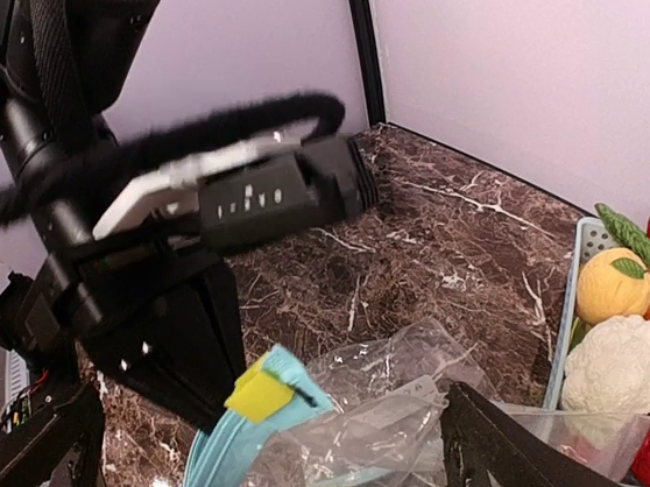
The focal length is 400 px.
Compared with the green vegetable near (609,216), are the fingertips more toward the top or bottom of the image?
bottom
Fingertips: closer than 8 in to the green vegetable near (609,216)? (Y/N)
N
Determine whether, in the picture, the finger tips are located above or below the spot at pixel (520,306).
below
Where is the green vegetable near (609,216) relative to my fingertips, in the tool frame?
14.1 in to the right, 2.3 in down and 8.8 in forward
